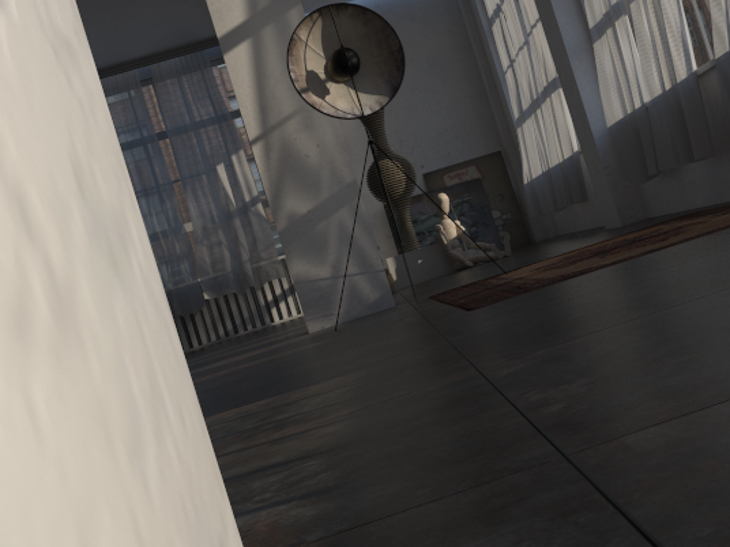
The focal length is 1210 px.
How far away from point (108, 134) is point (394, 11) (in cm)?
1702

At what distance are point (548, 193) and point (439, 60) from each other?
3.85m

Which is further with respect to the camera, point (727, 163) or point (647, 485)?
point (727, 163)

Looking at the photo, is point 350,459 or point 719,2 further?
point 719,2

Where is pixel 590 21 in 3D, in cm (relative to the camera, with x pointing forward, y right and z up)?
(940, 178, 201)

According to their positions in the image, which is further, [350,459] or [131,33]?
[131,33]

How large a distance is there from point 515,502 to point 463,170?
52.1 ft

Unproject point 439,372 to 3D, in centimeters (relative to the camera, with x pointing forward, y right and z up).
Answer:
(257, 16, -21)

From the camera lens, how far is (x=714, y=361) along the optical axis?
1521 mm

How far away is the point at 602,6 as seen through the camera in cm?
889

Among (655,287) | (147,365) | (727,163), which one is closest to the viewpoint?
(147,365)

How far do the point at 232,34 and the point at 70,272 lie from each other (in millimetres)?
7990

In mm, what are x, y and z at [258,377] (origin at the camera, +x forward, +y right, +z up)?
(4655, -395, -389)

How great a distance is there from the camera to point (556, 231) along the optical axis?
52.2ft

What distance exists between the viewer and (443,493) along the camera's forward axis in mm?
1268

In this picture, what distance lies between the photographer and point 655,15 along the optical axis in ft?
24.2

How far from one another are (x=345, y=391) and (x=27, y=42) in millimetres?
2655

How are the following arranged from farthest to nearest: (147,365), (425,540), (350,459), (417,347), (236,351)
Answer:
(236,351) > (417,347) > (350,459) > (425,540) > (147,365)

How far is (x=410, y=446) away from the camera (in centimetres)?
166

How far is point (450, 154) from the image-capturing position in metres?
16.9

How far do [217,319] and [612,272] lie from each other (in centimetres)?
1281

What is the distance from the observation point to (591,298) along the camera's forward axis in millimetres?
3225

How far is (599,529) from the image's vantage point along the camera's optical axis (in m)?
0.92
